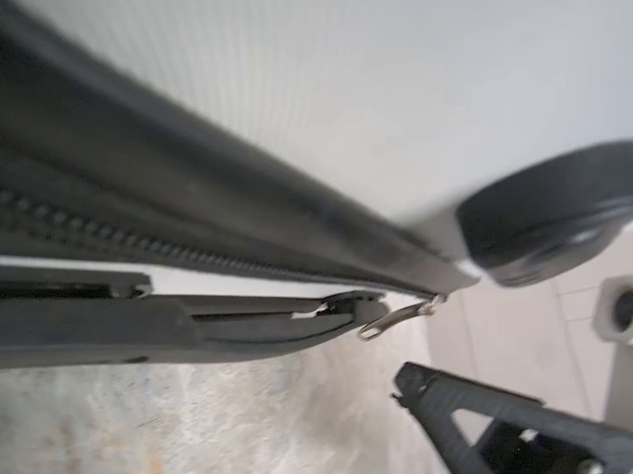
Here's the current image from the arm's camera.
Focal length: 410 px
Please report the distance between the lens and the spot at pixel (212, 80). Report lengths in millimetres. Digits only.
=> 50
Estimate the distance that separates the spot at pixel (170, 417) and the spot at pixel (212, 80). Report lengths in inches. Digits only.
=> 6.5
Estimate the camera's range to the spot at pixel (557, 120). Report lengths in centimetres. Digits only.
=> 7.7
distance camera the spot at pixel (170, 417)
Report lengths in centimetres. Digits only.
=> 17.3
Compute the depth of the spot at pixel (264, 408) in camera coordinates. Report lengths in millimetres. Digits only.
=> 236
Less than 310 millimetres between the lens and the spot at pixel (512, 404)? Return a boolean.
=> True
